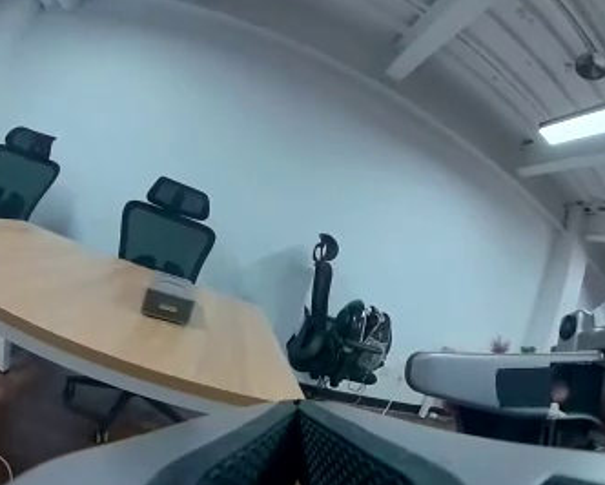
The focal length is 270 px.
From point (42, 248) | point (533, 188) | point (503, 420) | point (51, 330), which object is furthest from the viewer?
point (533, 188)

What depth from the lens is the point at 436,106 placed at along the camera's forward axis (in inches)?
89.90

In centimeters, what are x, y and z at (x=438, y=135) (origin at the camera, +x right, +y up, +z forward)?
(127.2, 101.8, 240.7)

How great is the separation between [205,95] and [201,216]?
1.013 m

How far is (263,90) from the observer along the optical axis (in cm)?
197.8

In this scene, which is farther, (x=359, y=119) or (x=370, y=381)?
(x=359, y=119)

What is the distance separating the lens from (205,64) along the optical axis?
1.852m

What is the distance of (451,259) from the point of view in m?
2.456

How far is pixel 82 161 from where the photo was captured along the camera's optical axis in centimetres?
162.7

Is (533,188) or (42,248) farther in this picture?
(533,188)

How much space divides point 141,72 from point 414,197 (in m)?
2.422

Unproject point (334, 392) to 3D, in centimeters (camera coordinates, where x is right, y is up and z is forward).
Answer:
(26.8, -121.0, 202.0)

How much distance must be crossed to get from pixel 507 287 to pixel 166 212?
11.091 ft

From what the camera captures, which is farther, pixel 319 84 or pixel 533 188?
pixel 533 188

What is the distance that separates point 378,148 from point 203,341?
7.007 ft

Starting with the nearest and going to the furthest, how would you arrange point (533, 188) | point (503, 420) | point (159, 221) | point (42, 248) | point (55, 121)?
point (503, 420) < point (42, 248) < point (159, 221) < point (55, 121) < point (533, 188)

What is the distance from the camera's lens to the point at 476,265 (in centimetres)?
255.2

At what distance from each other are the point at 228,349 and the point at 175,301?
16.9 cm

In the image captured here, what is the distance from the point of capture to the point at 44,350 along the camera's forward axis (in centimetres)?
33.0

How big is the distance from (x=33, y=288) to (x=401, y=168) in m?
2.465

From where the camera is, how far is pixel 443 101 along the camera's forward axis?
2.307 metres

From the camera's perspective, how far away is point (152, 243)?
1335 mm

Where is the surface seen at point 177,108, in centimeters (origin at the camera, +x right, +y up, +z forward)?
(-89.1, 99.1, 181.2)
